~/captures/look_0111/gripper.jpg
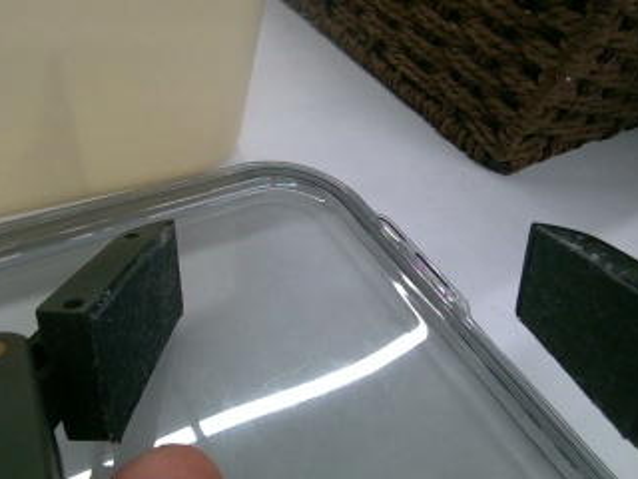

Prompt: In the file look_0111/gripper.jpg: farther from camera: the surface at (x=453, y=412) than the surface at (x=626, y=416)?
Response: Yep.

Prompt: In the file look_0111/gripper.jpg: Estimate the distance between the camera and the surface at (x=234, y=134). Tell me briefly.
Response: I'd estimate 0.143 metres.

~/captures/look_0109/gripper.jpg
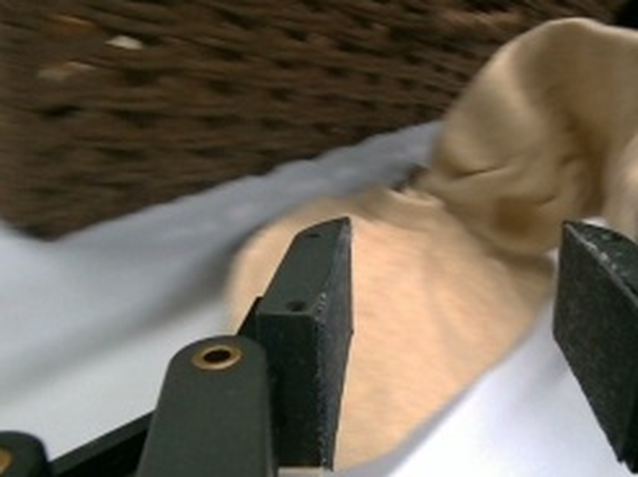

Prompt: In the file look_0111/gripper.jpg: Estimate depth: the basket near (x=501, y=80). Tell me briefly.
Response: I'd estimate 0.161 metres.

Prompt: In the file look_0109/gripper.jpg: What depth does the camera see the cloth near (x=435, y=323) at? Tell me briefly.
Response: The cloth near (x=435, y=323) sits about 0.185 metres away.

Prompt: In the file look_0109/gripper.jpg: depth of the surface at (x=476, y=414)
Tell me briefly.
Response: I'd estimate 0.169 metres.

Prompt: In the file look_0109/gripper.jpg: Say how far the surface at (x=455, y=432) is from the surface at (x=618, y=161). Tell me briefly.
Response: Estimated: 0.104 metres.

